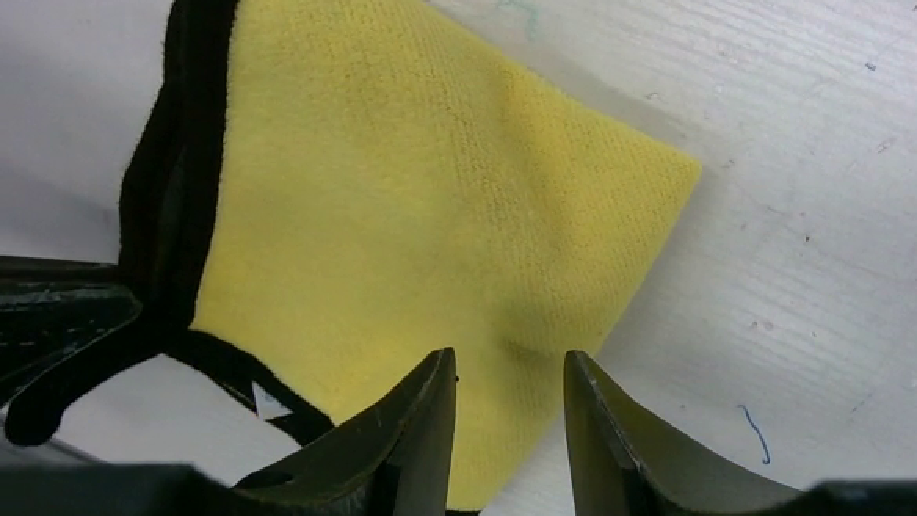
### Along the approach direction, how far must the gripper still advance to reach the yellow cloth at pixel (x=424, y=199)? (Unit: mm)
Roughly 43 mm

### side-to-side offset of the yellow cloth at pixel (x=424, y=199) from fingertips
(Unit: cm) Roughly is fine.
Left: 2 cm

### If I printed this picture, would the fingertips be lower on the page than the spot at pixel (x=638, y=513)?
No

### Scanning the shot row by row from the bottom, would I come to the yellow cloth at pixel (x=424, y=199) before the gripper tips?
No

